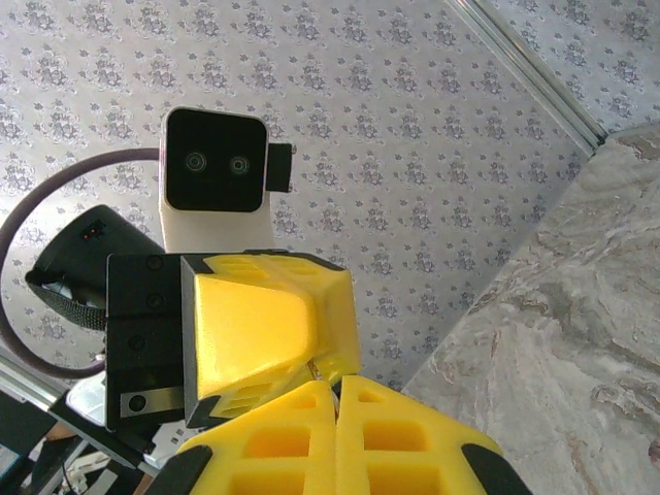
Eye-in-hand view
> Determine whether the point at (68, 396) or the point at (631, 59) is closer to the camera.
The point at (68, 396).
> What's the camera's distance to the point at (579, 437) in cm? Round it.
Roughly 42 cm.
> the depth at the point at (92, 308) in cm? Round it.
Roughly 22 cm.
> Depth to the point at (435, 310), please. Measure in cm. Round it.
Roughly 81 cm.
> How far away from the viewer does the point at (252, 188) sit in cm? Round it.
Roughly 18 cm.
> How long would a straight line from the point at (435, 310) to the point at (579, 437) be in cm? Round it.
Roughly 40 cm.
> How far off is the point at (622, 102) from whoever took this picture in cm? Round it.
Roughly 70 cm.
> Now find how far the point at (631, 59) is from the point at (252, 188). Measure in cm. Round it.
Roughly 73 cm.
